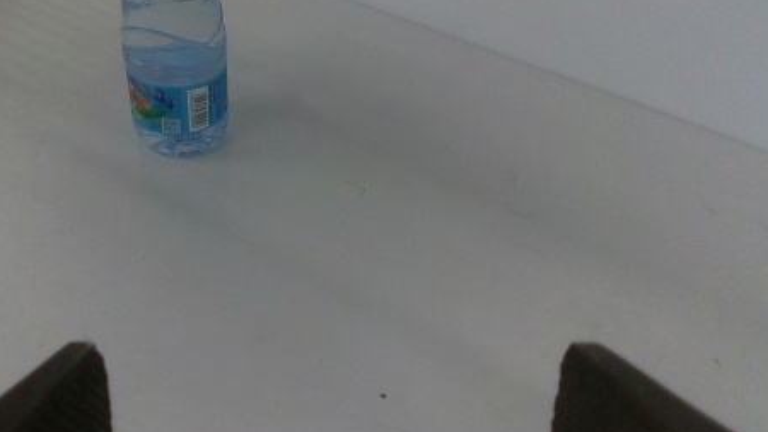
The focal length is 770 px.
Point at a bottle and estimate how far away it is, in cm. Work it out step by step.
Location: (171, 11)
Opposite edges: (123, 23), (222, 23)
Apparent span = 222 − 123 = 99 px
True span ≈ 5.9 cm
Depth = focal length × true span / apparent span = 770 × 5.9 / 99 = 45.9 cm
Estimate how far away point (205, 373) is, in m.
0.405
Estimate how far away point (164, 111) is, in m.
0.492
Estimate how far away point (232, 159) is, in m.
0.530
